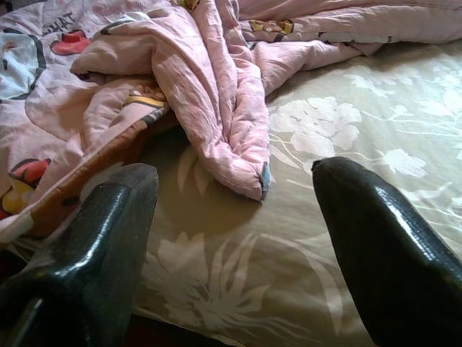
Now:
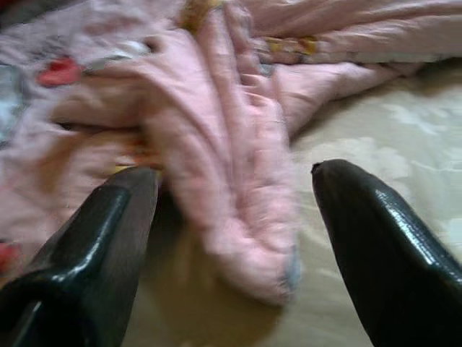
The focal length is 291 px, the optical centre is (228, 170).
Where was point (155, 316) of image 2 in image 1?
[159, 214]
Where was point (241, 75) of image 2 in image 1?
[228, 46]
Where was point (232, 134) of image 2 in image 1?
[221, 81]
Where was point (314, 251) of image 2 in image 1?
[284, 168]
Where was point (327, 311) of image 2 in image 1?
[292, 206]
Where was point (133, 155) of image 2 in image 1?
[142, 92]
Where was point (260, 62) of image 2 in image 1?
[245, 39]
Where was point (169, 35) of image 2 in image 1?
[169, 9]
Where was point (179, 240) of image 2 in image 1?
[178, 160]
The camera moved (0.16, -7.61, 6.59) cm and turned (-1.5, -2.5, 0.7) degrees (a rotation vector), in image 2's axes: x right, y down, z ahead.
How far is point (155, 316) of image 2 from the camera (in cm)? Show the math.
Same point in image 1: (159, 214)
Lens distortion: small
With the camera's turn undone = (159, 214) rotated by (1.5, 2.5, -0.7) degrees = (173, 207)
Shift in y = 207 - 316 = -109 px
Pixels from centre = 207 - 170 = 37 px
Depth = (focal length · move down - pixels from centre · move ahead) / shift = (291 · (-7.61) - 37 · 6.59) / (-109) = (-2214.51 - 243.83) / (-109) = -2458.34 / (-109) = 22.6 cm
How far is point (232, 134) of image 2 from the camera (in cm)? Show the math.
Same point in image 1: (221, 81)
Lens distortion: small
With the camera's turn undone = (221, 81) rotated by (1.5, 2.5, -0.7) degrees = (233, 73)
Shift in y = 73 - 134 = -61 px
Pixels from centre = 73 - 170 = -97 px
Depth = (focal length · move down - pixels from centre · move ahead) / shift = (291 · (-7.61) - (-97) · 6.59) / (-61) = (-2214.51 - (-639.23)) / (-61) = -1575.28 / (-61) = 25.8 cm
